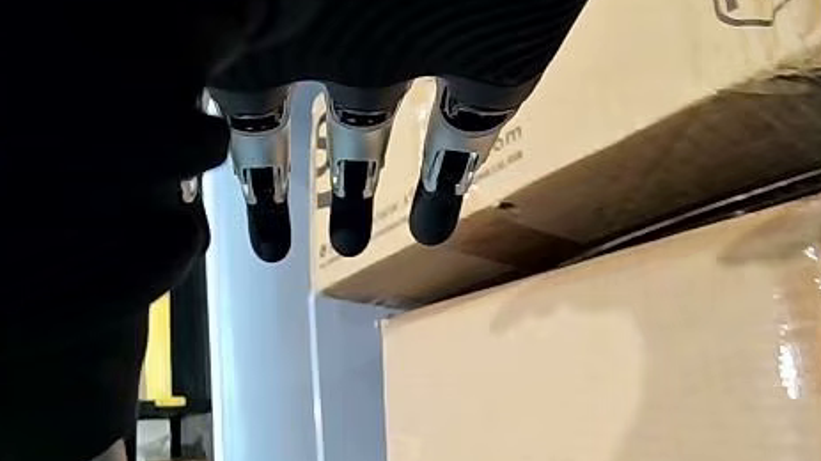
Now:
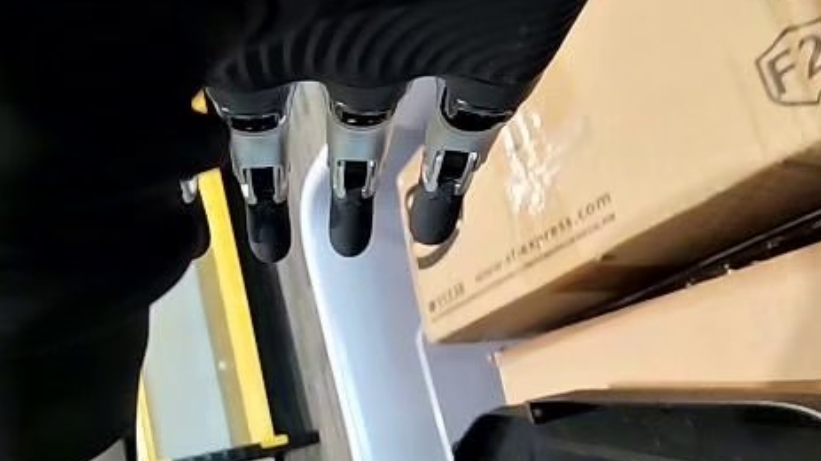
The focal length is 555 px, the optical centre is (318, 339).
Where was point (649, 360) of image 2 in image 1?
[533, 340]
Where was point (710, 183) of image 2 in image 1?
[630, 119]
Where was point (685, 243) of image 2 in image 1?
[593, 208]
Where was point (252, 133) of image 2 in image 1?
on the gripper
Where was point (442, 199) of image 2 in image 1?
on the gripper
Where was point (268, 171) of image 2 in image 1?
on the gripper
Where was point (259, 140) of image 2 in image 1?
on the gripper
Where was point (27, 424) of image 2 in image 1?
on the gripper
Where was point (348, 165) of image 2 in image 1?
on the gripper
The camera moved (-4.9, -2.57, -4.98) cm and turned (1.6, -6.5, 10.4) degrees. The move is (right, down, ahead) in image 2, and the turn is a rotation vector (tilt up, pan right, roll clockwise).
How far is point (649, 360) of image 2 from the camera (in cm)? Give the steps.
Same point in image 1: (533, 340)
Lens distortion: small
With the camera's turn undone = (533, 340) rotated by (-1.6, 6.5, -10.4) degrees = (606, 309)
Disparity in y = 309 - 360 = -51 px
Pixels from centre = 309 - 339 = -30 px
Depth = (focal length * move down - pixels from centre * move ahead) / disparity = (555 * (-2.57) - (-30) * (-4.98)) / (-51) = (-1426.35 - 149.4) / (-51) = -1575.75 / (-51) = 30.9 cm
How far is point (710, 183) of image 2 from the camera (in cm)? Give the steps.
Same point in image 1: (630, 119)
Lens distortion: small
With the camera's turn undone = (630, 119) rotated by (-1.6, 6.5, -10.4) degrees = (666, 61)
Disparity in y = 61 - 183 = -122 px
Pixels from centre = 61 - 339 = -278 px
Depth = (focal length * move down - pixels from centre * move ahead) / disparity = (555 * (-2.57) - (-278) * (-4.98)) / (-122) = (-1426.35 - 1384.44) / (-122) = -2810.79 / (-122) = 23.0 cm
